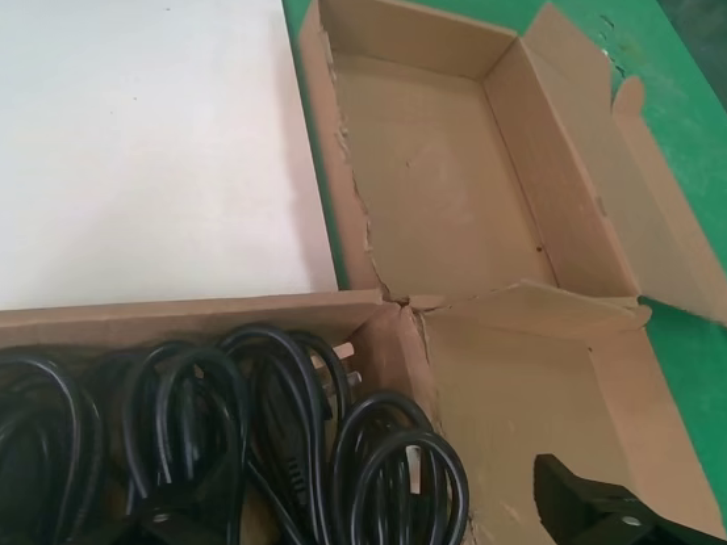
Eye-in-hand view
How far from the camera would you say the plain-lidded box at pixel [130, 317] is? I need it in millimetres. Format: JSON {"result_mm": 186}
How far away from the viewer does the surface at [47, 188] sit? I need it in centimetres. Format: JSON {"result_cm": 25.1}
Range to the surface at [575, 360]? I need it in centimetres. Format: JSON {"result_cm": 33.4}
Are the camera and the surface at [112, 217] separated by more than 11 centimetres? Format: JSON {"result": true}
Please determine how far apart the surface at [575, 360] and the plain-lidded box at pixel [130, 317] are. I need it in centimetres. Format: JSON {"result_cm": 27.0}
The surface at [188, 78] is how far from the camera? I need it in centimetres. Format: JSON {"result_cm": 32.0}
